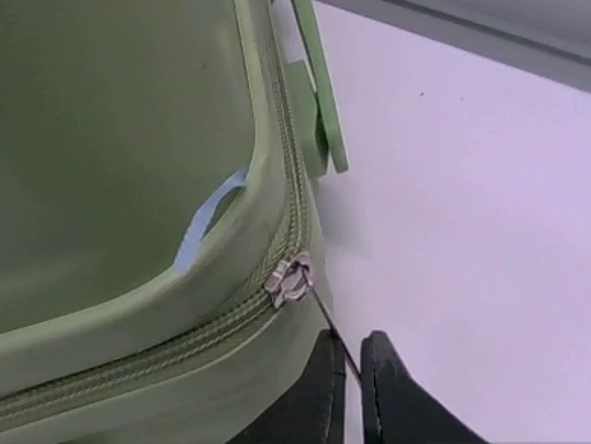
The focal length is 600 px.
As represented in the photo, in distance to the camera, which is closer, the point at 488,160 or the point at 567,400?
the point at 567,400

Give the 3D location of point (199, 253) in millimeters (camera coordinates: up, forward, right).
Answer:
(-7, 128, -20)

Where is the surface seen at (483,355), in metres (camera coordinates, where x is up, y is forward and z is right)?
(-0.055, 0.240, 0.079)

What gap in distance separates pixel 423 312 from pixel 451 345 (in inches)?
0.80

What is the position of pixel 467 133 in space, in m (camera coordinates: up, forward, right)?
(0.048, 0.319, 0.093)

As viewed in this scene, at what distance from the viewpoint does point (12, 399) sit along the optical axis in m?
0.144

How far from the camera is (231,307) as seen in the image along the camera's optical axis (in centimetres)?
13.8

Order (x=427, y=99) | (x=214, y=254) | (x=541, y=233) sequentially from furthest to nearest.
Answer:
(x=427, y=99) > (x=541, y=233) > (x=214, y=254)

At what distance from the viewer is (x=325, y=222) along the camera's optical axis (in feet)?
0.984

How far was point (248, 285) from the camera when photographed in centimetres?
13.7

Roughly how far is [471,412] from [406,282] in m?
0.067

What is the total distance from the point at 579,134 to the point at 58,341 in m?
0.273

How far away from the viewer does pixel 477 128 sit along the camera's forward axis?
1.051ft

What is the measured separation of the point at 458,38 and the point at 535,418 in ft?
0.863

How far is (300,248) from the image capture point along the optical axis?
14.0cm

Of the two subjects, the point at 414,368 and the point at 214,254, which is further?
the point at 414,368

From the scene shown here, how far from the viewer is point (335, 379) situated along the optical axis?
0.109 meters

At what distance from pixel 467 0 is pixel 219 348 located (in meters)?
0.358

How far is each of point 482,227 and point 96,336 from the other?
0.198m

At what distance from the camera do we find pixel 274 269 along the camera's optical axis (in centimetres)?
13.7

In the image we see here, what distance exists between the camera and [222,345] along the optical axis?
138 millimetres

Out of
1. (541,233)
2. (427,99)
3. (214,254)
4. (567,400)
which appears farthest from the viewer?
(427,99)

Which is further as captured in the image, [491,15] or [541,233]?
[491,15]
